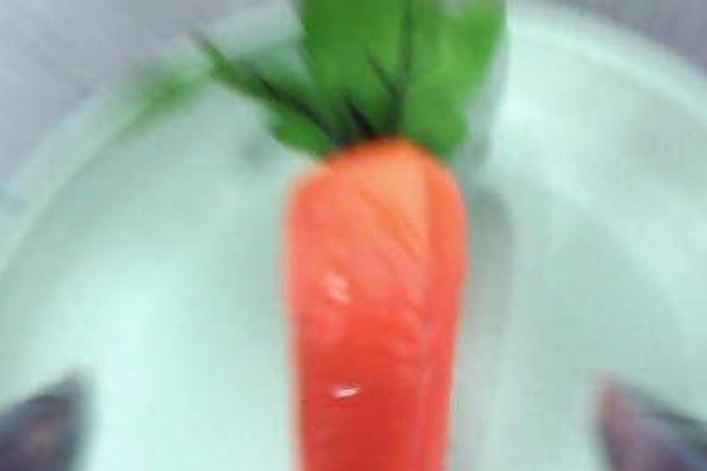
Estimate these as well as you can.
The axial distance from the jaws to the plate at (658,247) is 5cm.
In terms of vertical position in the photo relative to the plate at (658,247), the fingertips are further down.
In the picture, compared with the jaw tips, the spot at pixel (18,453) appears lower.
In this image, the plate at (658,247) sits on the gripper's right.
